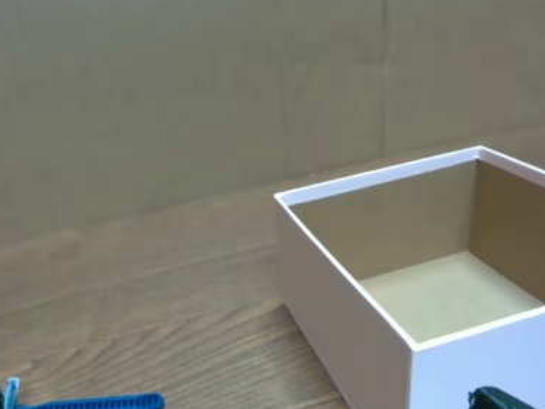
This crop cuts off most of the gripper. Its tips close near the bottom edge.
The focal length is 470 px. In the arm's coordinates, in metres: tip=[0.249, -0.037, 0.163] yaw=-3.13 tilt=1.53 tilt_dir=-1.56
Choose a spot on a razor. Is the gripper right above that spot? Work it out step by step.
Razor: at (85, 405)
Spot straight below the gripper: below the picture
Error right in the picture ≈ -0.127 m
Error up in the picture ≈ 0.163 m
Picture right, in the arm's axes = (cos(yaw), sin(yaw)) = (cos(-3.13), sin(-3.13)) = (-1.000, -0.012)
Picture up, in the arm's axes = (-sin(yaw), cos(yaw)) = (0.012, -1.000)
Move = error right · picture right + error up · picture up = -0.127 · (-1.000, -0.012) + 0.163 · (0.012, -1.000) = (0.129, -0.161) m
Target = tip + move = (0.249, -0.037) + (0.129, -0.161) = (0.378, -0.198) m
Length of the move = √(0.129² + (-0.161)²) = 0.206 m
Lined up (within 0.02 m)? 0.206 ≥ 0.02, so no
